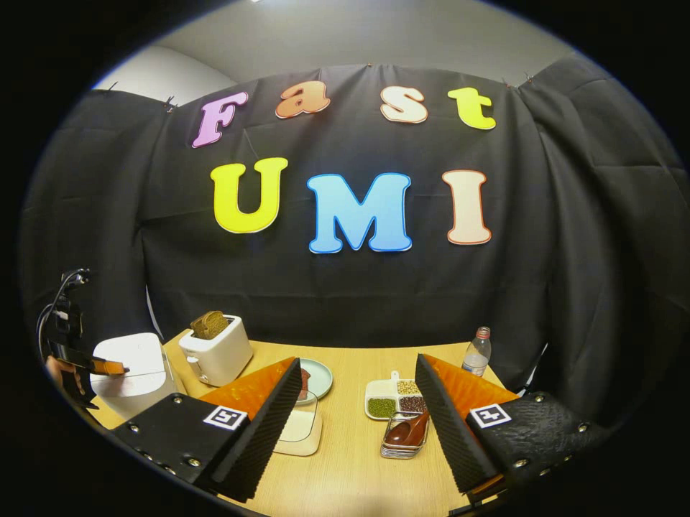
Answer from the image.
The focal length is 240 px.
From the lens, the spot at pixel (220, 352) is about 18.3 inches away.
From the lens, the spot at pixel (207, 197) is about 29.7 inches away.
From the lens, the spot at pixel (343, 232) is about 29.5 inches away.
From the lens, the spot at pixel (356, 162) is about 28.4 inches away.
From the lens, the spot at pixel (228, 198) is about 29.4 inches away.
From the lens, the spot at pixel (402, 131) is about 27.6 inches away.
